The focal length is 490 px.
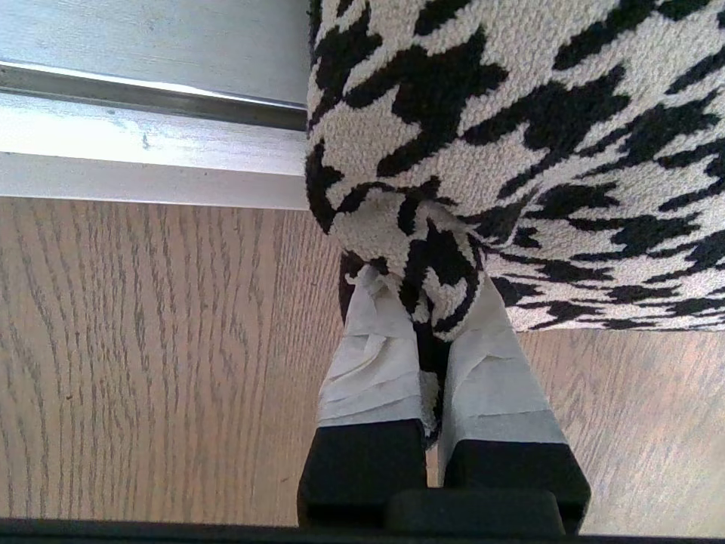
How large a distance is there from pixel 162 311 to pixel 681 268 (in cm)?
21.9

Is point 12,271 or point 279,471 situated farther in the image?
point 279,471

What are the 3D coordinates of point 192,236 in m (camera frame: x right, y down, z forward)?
(-0.081, -0.017, 0.238)

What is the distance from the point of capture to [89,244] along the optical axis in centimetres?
21.9

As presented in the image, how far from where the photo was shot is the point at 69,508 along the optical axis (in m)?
0.261

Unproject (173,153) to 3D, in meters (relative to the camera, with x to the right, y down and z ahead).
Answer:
(-0.064, -0.040, 0.167)

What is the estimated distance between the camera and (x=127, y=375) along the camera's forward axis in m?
0.249

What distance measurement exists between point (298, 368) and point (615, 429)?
387mm

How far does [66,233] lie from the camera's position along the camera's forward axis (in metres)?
0.213

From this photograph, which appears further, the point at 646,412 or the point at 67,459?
the point at 646,412

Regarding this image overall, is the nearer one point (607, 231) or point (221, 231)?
point (607, 231)

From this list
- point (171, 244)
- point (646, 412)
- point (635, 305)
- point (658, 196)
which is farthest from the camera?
point (646, 412)

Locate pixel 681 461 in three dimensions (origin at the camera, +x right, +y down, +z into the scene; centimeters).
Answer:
(41.7, 24.8, 62.9)

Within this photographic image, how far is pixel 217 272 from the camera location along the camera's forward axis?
0.822ft

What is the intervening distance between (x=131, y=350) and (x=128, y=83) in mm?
142

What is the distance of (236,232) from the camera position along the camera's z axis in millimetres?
247

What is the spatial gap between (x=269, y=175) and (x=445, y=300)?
0.102 m

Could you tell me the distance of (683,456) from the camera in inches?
24.60

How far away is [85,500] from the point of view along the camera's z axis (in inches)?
10.35

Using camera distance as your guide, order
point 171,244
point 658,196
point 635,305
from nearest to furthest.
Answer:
1. point 658,196
2. point 635,305
3. point 171,244

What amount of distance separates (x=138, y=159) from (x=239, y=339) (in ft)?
0.424

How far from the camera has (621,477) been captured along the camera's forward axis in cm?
56.1

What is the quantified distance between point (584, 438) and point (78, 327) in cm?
45.8
